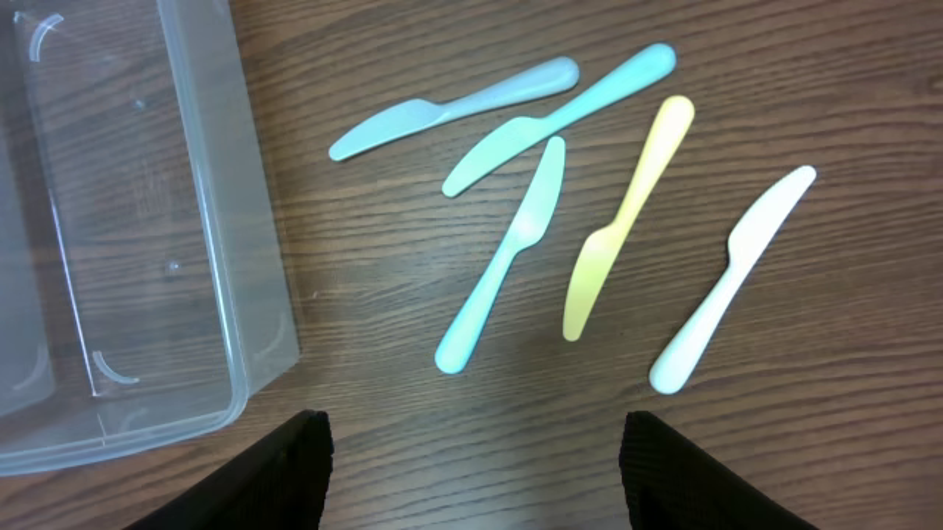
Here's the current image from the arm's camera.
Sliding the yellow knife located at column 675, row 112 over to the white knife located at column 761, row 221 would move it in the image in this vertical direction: down.
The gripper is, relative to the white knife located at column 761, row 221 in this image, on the left.
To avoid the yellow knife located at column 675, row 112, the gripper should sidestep left.
